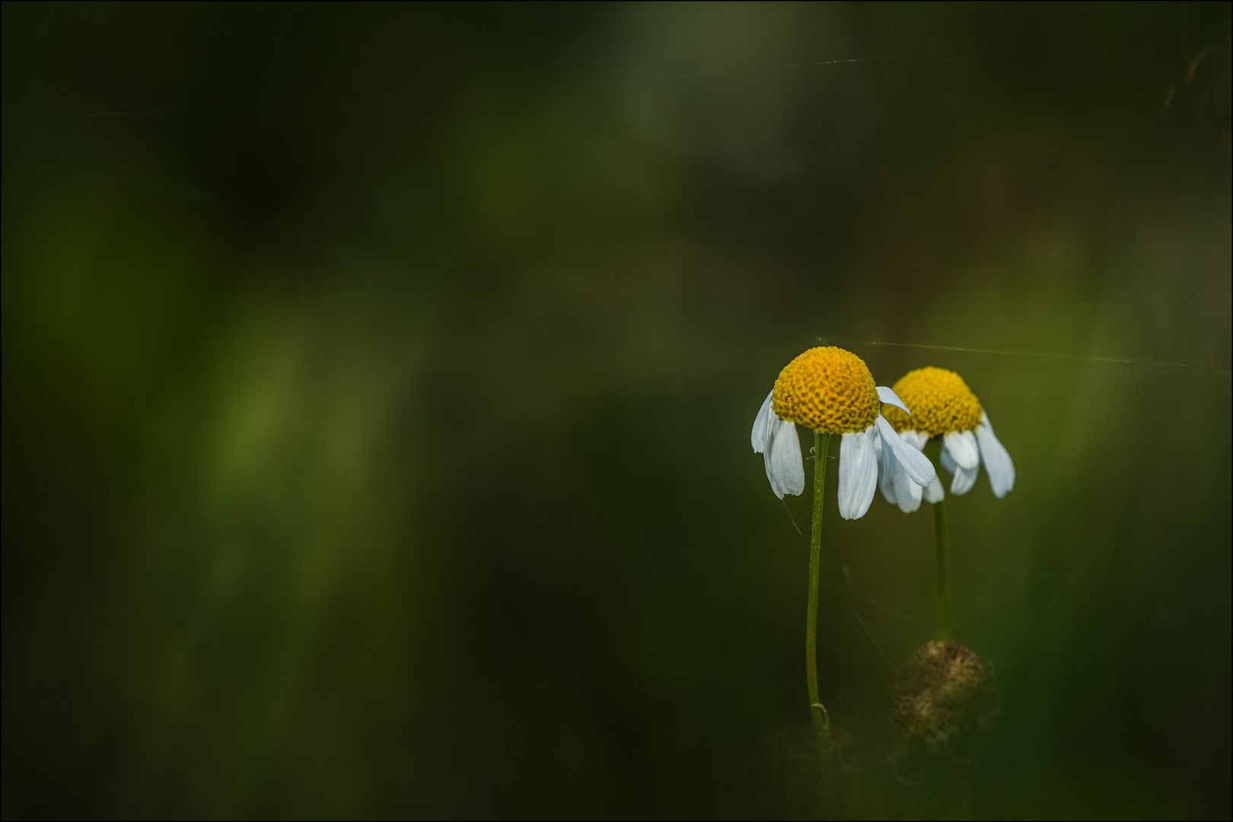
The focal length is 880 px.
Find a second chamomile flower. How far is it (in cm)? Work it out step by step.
Position in the image: (954, 433)
Endpoints: (924, 368), (958, 493)
Apparent size = √((958 − 924)² + (493 − 368)²) = 130 px
Physical size ≈ 1.1 cm
Distance from the camera = focal length × physical size / apparent size = 880 × 1.1 / 130 = 7.4 cm
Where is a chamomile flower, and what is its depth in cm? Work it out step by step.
Position in the image: (833, 411)
Endpoints: (775, 386), (928, 485)
Apparent size = √((928 − 775)² + (485 − 386)²) = 182 px
Physical size ≈ 1.4 cm
Distance from the camera = focal length × physical size / apparent size = 880 × 1.4 / 182 = 6.8 cm
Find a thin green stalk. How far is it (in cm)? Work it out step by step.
Position in the image: (813, 587)
Endpoints: (815, 730), (817, 431)
Apparent size = √((817 − 815)² + (730 − 431)²) = 299 px
Physical size ≈ 2.1 cm
Distance from the camera = focal length × physical size / apparent size = 880 × 2.1 / 299 = 6.2 cm
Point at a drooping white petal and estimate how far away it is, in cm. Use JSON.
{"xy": [857, 473], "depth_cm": 6.5}
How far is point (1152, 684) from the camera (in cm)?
10.6
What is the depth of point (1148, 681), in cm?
10.6
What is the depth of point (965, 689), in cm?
7.5
